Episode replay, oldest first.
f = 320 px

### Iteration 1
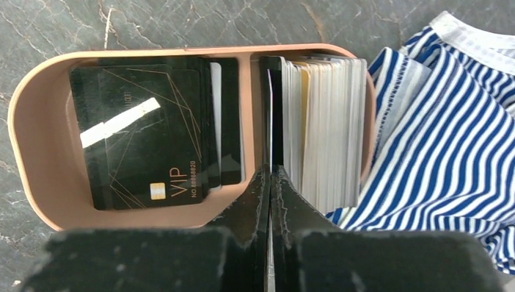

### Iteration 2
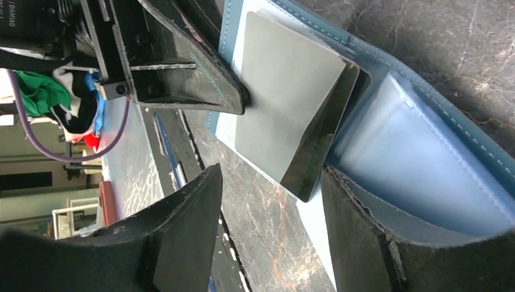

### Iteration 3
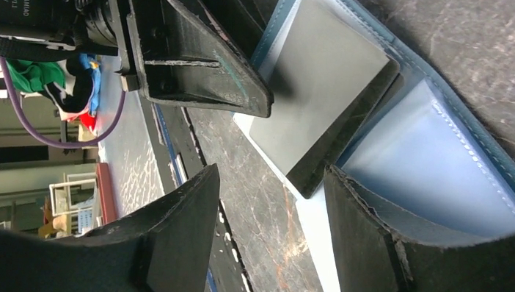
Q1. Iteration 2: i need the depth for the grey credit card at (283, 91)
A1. The grey credit card at (283, 91) sits about 0.138 metres away.

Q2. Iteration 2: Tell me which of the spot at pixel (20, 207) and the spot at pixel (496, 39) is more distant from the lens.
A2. The spot at pixel (20, 207).

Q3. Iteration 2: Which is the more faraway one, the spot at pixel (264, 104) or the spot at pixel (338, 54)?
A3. The spot at pixel (264, 104), I'd say.

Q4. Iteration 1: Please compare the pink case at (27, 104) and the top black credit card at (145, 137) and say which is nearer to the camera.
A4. The pink case.

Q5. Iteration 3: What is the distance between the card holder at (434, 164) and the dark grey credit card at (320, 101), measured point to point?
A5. Roughly 0.055 metres in a straight line.

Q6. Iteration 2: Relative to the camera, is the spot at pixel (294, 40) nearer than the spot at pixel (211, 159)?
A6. Yes.

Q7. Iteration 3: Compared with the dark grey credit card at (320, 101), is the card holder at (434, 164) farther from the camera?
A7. No.

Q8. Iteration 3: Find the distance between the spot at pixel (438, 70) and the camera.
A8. It's about 0.114 metres away.

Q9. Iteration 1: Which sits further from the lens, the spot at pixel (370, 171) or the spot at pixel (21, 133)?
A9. The spot at pixel (370, 171) is further away.

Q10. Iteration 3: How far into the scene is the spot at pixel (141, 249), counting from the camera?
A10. Approximately 0.065 metres.

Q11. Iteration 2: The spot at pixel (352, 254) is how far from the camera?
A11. Close to 0.095 metres.

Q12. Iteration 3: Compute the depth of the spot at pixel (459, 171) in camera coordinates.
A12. Around 0.106 metres.

